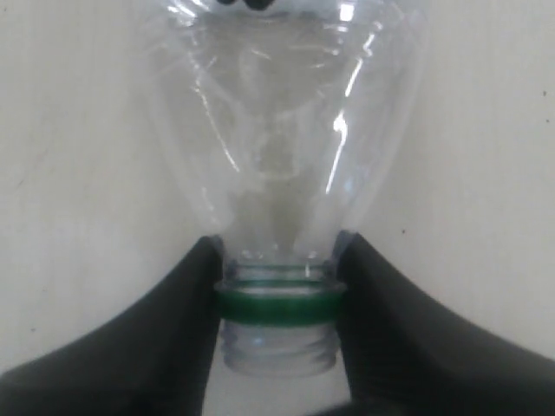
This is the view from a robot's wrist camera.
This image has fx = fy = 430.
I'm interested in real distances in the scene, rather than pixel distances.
[INFO] the spot at [232, 336] distance from the spot at [140, 170]: 7 centimetres
[INFO] depth at the spot at [140, 170]: 15 centimetres
[INFO] the spot at [251, 396] z-depth: 14 centimetres
[INFO] spatial distance the spot at [251, 396] to the spot at [85, 311]: 6 centimetres
[INFO] depth offset the spot at [85, 311] relative to the spot at [232, 336]: 3 centimetres
[INFO] line length the spot at [89, 328] to the spot at [28, 327]: 2 centimetres
[INFO] more distant of the spot at [415, 327] / the spot at [28, 327]: the spot at [28, 327]
